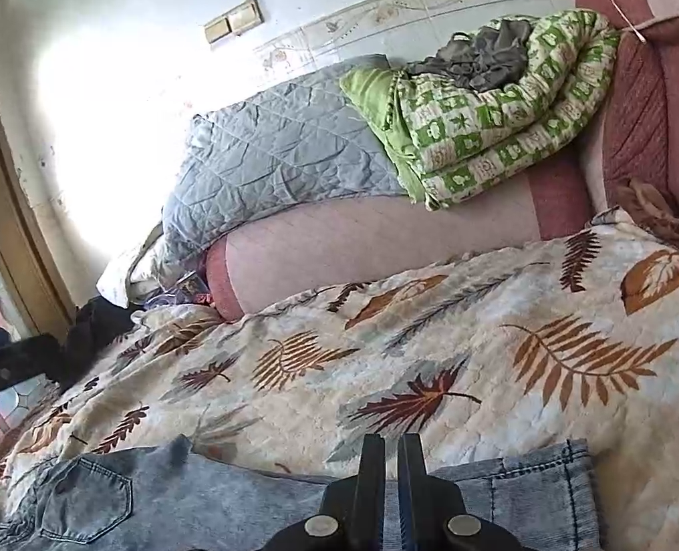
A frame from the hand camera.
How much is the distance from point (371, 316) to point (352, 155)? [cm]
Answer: 30.7 cm.
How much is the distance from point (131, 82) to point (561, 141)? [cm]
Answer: 121.0 cm.
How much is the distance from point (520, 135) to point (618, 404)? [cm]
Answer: 46.1 cm.
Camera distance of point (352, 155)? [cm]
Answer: 71.3 cm.
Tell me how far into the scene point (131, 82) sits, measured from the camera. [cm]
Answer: 108.9 cm.
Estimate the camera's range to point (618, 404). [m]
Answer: 0.259 m.
